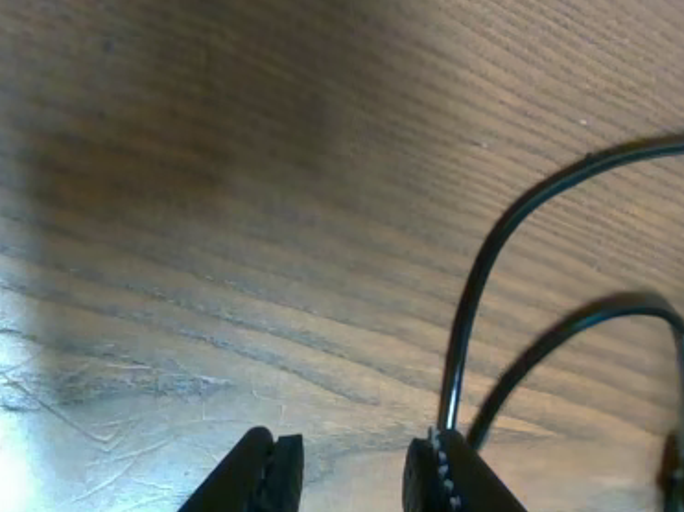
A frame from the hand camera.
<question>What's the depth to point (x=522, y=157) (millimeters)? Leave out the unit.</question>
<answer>175</answer>
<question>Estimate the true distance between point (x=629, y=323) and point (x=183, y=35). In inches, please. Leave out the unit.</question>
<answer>6.5</answer>
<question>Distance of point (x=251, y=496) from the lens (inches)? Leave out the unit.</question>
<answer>2.9</answer>
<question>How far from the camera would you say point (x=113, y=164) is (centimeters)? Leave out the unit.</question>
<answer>13.7</answer>
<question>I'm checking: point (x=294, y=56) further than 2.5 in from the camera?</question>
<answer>Yes.</answer>
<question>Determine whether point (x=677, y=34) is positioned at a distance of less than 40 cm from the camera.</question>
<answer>Yes.</answer>
